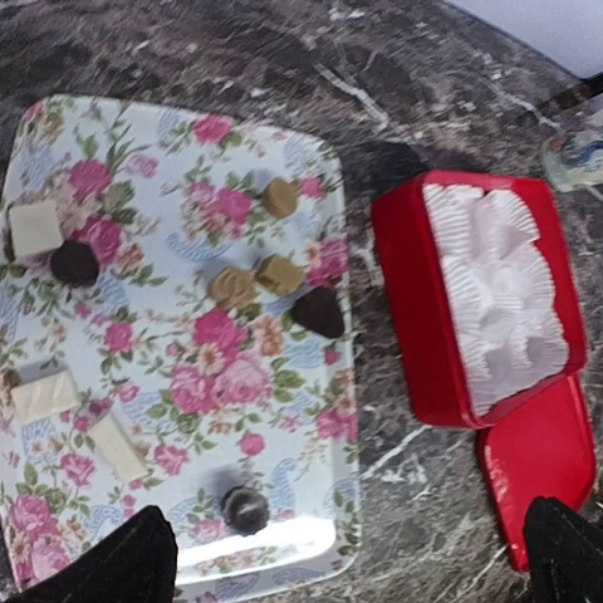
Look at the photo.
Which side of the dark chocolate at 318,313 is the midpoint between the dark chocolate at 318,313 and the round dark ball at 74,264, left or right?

left

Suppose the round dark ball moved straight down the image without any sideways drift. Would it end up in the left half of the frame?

yes

